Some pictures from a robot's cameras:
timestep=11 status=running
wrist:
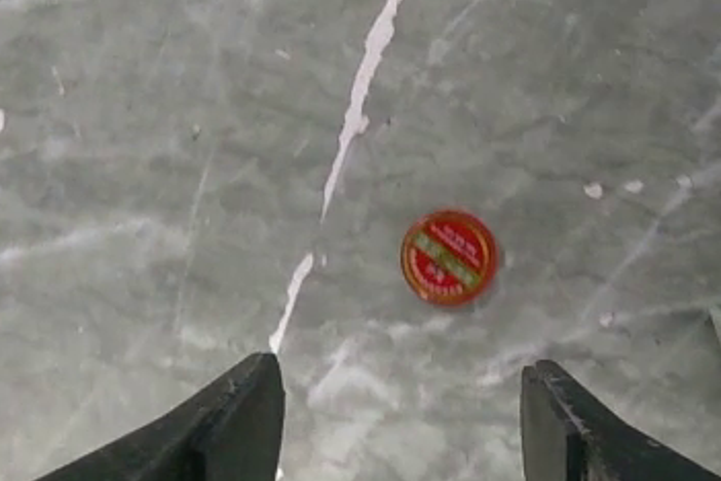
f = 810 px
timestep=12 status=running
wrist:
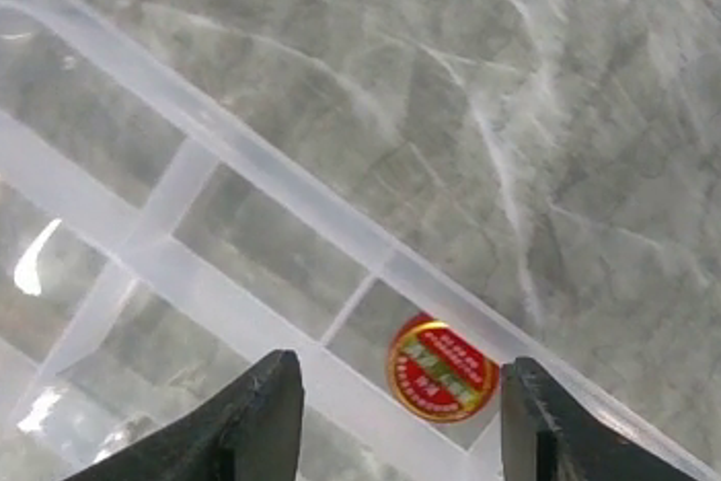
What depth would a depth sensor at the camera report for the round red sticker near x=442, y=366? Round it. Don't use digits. seven inches
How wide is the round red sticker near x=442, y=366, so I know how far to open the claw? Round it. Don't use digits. one inch
